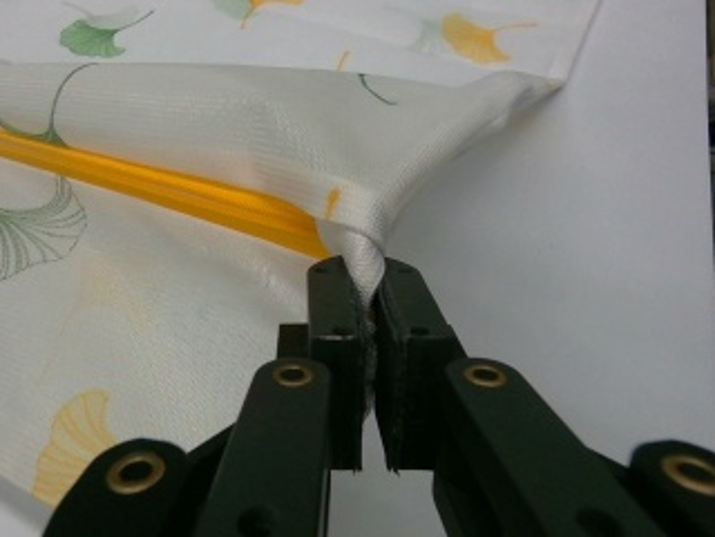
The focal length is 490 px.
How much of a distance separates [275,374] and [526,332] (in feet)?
0.436

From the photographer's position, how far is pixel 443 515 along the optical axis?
0.244 ft

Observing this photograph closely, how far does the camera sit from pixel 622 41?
0.974ft

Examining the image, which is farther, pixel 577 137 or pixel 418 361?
pixel 577 137

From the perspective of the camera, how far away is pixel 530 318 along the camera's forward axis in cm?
18.5

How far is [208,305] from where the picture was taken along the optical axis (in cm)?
17.7

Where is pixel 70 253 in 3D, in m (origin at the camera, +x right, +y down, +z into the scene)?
(-0.117, -0.006, 0.188)

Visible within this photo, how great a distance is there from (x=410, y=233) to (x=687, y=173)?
136 mm

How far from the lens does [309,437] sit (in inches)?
2.28

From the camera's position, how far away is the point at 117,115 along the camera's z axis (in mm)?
168

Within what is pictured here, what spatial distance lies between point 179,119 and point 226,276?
5.9 cm

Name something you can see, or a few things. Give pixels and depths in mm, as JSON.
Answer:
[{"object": "zipper", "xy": [182, 189], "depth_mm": 171}]

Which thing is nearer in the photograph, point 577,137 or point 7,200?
point 7,200

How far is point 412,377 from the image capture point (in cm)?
7.8

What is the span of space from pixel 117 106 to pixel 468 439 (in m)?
0.166

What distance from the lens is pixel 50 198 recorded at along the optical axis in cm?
20.4

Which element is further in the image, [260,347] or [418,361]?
[260,347]

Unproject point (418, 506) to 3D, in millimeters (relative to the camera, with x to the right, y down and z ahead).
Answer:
(18, 71, 146)
